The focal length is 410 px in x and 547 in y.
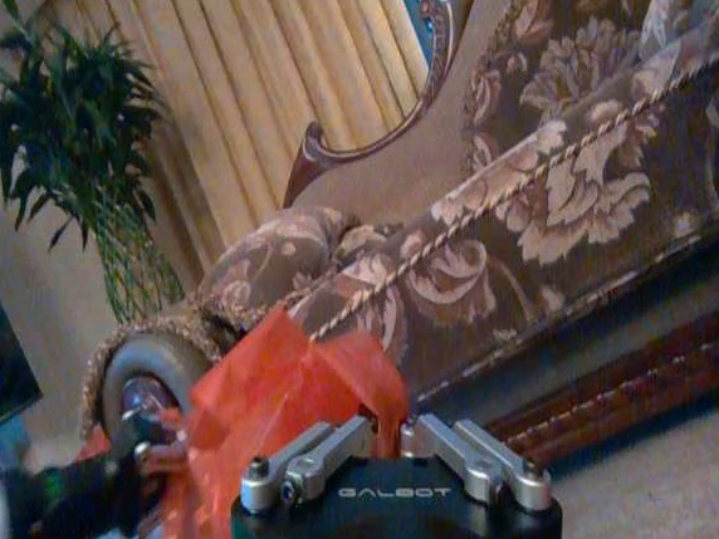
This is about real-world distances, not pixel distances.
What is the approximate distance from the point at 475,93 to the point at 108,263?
1665mm

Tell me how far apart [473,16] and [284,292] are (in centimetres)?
113.1

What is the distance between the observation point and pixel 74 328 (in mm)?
2229

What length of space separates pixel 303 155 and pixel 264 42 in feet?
2.799

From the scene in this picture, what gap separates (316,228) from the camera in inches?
48.14

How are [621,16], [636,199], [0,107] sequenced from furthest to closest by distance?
[0,107]
[621,16]
[636,199]

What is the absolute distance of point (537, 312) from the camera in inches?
24.34

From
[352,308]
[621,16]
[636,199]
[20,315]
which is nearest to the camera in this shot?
[636,199]

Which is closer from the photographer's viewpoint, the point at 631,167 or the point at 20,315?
the point at 631,167

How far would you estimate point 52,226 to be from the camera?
2220mm

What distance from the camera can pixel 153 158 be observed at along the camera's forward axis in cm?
253.7

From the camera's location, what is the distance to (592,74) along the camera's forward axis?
43.41 inches

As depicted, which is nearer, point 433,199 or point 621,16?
point 621,16

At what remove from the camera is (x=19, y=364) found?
1839 mm

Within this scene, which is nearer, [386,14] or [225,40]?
[386,14]

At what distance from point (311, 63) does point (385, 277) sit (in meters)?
1.797

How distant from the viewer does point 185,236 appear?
2.596 m

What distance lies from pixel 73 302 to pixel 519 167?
245.3 cm

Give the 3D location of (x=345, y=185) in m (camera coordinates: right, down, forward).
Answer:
(-0.057, -0.256, 1.671)

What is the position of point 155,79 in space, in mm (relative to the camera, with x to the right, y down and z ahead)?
(-1253, -872, 2508)

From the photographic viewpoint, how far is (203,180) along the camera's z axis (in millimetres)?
2516

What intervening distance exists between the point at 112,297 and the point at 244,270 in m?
1.272

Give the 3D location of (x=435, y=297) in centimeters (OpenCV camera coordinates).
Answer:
(12.6, 3.5, 67.2)
